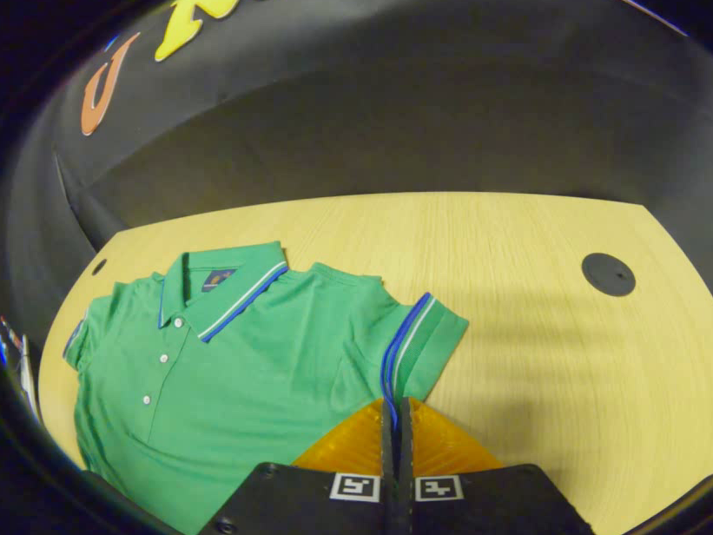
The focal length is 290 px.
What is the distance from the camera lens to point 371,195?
0.336 metres

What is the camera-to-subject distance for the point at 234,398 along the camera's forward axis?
0.159 m

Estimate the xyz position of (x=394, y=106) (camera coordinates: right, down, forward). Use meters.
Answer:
(0.029, -0.177, 0.224)

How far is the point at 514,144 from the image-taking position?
0.224 metres

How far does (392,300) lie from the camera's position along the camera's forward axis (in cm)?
19.9

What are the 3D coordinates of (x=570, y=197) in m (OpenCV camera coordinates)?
(0.252, -0.102, 0.252)

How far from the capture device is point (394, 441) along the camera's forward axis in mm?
93

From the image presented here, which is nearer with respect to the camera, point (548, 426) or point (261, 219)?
point (548, 426)

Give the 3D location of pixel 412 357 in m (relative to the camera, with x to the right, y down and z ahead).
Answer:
(0.032, 0.061, 0.155)

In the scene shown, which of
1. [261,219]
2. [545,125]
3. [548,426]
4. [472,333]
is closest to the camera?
[548,426]

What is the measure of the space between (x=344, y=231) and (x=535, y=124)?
0.234 metres

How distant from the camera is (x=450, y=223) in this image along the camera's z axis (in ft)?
0.842

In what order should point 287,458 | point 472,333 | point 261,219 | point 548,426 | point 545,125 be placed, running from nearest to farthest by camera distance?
1. point 548,426
2. point 287,458
3. point 472,333
4. point 545,125
5. point 261,219

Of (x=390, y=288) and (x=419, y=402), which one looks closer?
(x=419, y=402)

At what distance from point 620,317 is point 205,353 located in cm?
32.4

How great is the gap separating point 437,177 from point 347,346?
232mm

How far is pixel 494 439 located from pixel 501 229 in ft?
0.672

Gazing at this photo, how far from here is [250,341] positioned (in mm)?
198

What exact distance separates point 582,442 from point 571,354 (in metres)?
0.066

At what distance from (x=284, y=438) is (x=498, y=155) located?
0.334 metres

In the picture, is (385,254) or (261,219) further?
(261,219)

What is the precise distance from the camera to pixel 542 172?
241 mm

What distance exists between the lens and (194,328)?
0.212m
